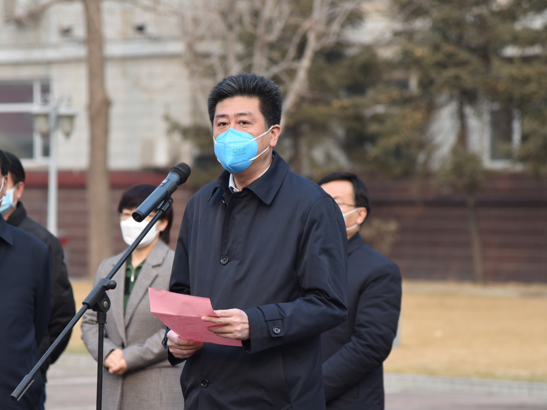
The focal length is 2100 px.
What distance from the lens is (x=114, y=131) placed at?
57.3 m

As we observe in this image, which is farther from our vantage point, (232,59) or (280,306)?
(232,59)

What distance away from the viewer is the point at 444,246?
5332 cm

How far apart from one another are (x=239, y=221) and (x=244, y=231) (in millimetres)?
64

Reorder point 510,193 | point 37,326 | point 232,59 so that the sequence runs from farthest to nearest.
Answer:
point 510,193, point 232,59, point 37,326

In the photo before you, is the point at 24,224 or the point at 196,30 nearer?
the point at 24,224

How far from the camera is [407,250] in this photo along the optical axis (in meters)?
54.1

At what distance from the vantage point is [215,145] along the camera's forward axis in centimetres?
730

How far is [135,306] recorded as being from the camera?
35.1 ft

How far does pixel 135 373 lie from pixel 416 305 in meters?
31.0

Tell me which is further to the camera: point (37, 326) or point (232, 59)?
point (232, 59)

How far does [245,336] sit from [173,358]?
0.78 m

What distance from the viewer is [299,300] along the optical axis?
6.85m

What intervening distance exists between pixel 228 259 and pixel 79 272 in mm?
50760

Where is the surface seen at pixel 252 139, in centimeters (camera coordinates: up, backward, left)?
(22, -721, 7)

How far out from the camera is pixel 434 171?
2061 inches

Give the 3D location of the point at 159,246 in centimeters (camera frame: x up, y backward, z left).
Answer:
(-22, -1105, 60)

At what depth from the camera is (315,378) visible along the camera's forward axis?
712 cm

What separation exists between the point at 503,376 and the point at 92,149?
2051cm

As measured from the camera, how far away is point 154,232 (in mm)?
10930

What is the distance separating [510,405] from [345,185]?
1198 centimetres

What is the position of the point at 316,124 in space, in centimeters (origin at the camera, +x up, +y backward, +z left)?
(196, -5120, -104)

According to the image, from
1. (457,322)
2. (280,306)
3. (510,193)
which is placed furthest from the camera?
(510,193)
